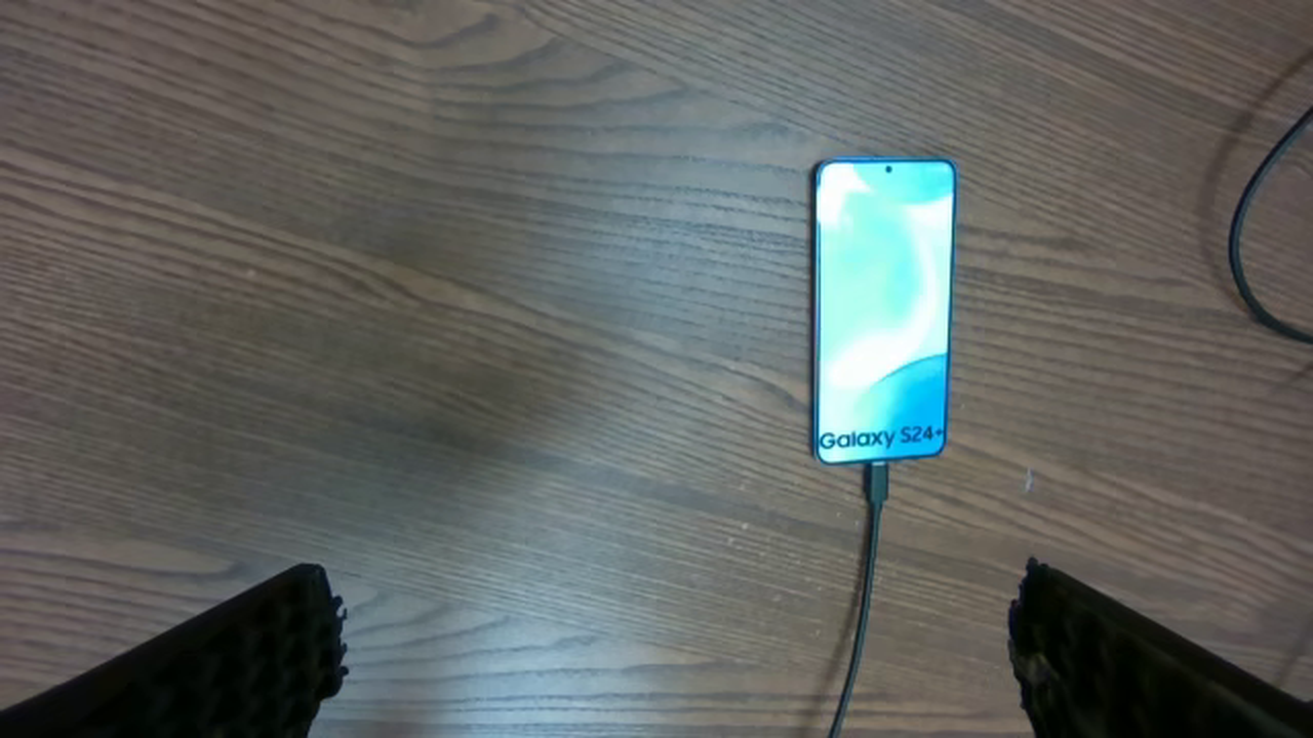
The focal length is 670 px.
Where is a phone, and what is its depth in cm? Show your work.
Pixel: (887, 197)
Edge pixels: (883, 460), (885, 159)
Span in the image = √((885 − 883)² + (460 − 159)²) = 301 px
Real span ≈ 15.6 cm
Distance = focal length × real span ÷ span in the image = 670 × 15.6 ÷ 301 = 34.7 cm
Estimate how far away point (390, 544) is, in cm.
33.4
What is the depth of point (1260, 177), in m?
0.36
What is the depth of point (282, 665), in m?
0.08
